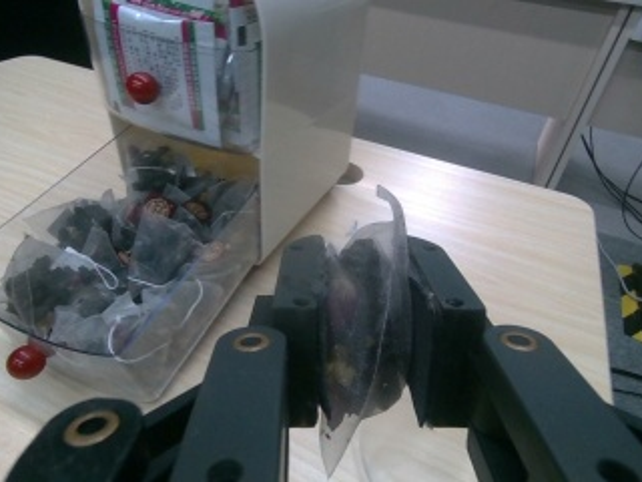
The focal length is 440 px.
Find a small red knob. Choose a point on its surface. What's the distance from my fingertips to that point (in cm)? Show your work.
Where the fingertips would meet: pixel (352, 266), depth ≈ 11.2 cm
Small red knob: pixel (27, 358), depth ≈ 22.1 cm
Ahead = object depth - fingertip depth = 22.1 - 11.2 = 10.9 cm
Right of the fingertips ≈ -15.7 cm
Down from the fingertips ≈ 5.4 cm
Total distance = √(ahead² + right² + down²) = √(10.9² + (-15.7)² + 5.4²) = 19.9 cm
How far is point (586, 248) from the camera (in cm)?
38.7
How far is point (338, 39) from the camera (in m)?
0.294
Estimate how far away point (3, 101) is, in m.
0.523
